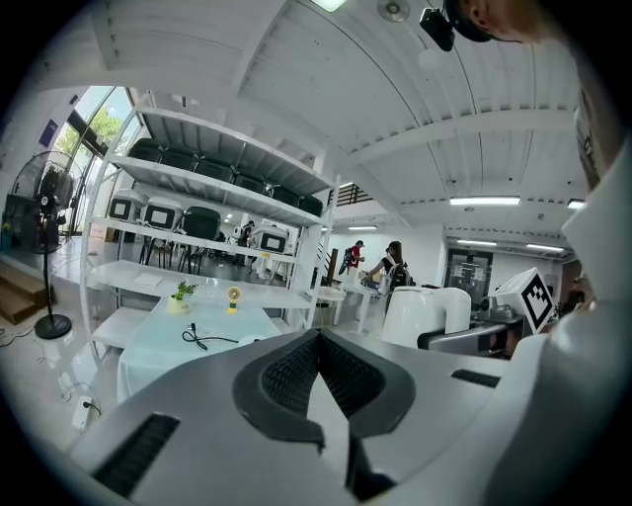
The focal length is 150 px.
(1) Distance from camera: which is greater, the spot at pixel (303, 136) or the spot at pixel (371, 226)?
Solution: the spot at pixel (371, 226)
(2) Between the spot at pixel (399, 170) and the spot at pixel (235, 295), which is further from where the shot was taken?
Solution: the spot at pixel (399, 170)
(3) Guess how far the spot at pixel (275, 305) is from the lens. I need it in metres.
Solution: 1.23m
